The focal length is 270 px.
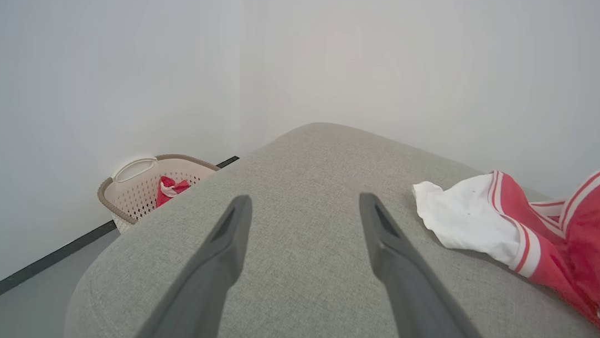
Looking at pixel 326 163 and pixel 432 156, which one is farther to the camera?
pixel 432 156

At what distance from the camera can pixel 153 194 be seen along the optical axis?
0.739m

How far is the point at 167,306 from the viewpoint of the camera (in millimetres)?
62

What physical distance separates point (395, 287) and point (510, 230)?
0.870ft

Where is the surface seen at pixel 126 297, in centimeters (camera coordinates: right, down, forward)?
(-14.4, 10.7, 22.3)

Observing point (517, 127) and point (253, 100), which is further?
point (253, 100)

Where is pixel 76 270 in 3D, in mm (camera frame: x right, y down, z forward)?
(-486, 221, 583)

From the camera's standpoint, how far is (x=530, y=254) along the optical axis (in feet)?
0.776

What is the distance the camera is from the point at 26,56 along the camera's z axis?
1.441 feet

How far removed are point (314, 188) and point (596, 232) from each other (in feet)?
0.924

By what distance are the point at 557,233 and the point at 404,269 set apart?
1.076 feet

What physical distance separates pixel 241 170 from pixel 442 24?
0.519m

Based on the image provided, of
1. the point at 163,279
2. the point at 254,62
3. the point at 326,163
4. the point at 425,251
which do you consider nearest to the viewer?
the point at 163,279

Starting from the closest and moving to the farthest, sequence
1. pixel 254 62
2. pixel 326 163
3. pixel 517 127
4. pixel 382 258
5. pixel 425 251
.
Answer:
pixel 382 258
pixel 425 251
pixel 326 163
pixel 517 127
pixel 254 62

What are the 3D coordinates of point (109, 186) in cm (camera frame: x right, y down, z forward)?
(-43.8, 4.0, 63.3)

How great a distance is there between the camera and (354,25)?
0.646 metres

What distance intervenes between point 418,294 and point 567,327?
0.898ft

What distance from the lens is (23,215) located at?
1.675 feet

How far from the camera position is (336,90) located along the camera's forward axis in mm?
732

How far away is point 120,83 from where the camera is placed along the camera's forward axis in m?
0.584

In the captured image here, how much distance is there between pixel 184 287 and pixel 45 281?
72.1 cm

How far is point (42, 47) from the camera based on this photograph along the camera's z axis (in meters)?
0.454

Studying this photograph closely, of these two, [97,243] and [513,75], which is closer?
[513,75]
